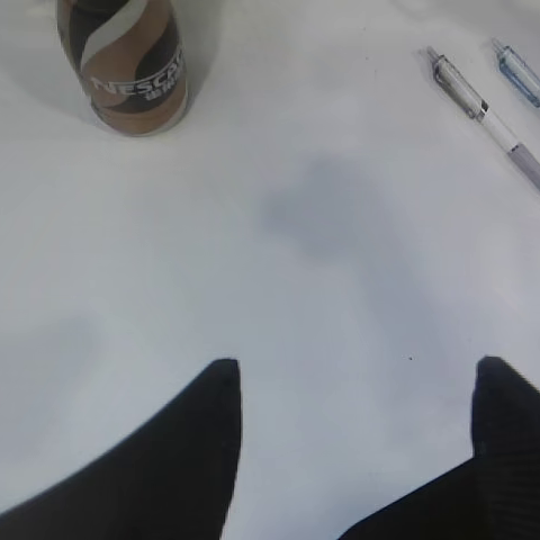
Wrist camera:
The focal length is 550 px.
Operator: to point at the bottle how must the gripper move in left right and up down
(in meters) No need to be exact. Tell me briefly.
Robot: The move is 0.11 m left and 0.07 m up.
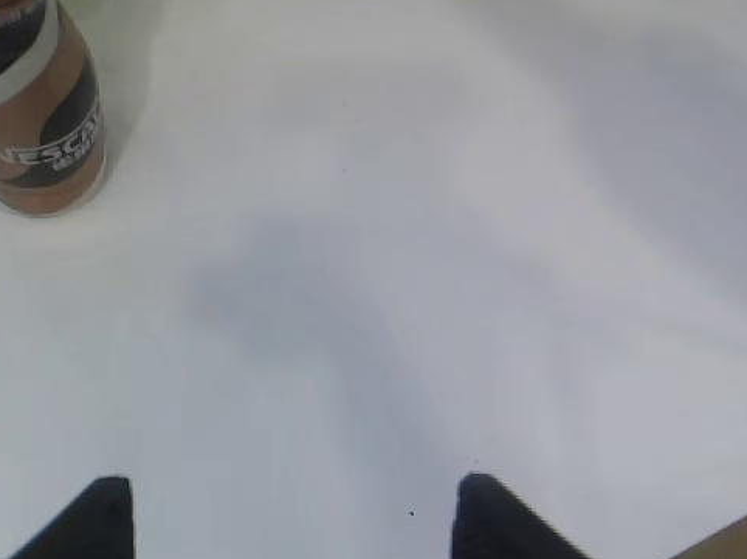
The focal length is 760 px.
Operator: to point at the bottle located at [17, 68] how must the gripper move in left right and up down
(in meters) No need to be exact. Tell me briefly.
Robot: The move is 0.09 m left and 0.06 m up.
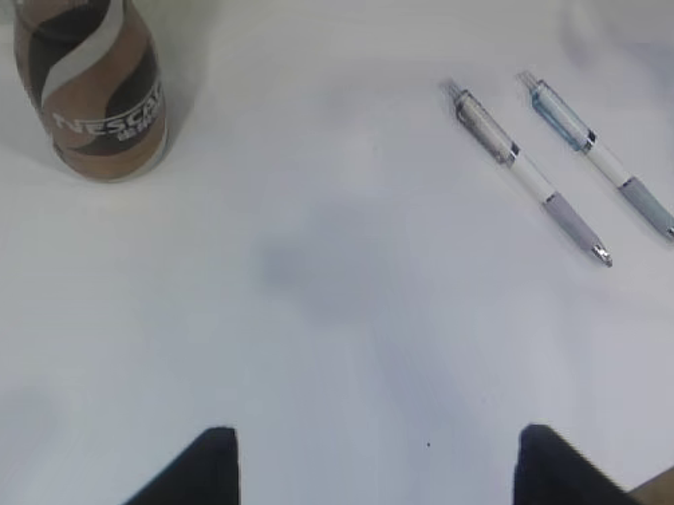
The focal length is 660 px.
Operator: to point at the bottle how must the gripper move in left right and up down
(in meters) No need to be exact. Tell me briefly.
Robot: The move is 0.11 m left and 0.07 m up.
